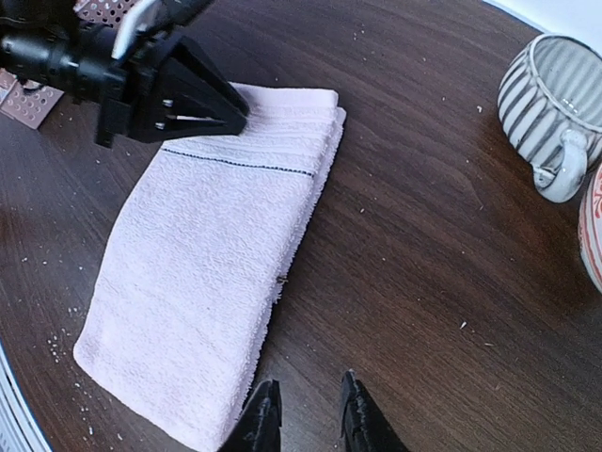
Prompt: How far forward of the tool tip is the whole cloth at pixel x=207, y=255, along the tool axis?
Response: 13.6 centimeters

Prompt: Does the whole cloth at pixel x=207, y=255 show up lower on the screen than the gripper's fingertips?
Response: No

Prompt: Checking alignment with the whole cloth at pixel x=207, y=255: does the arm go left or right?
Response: Left

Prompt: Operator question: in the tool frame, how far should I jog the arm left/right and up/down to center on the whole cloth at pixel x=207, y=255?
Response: 7.5 centimeters left, 2.5 centimeters down

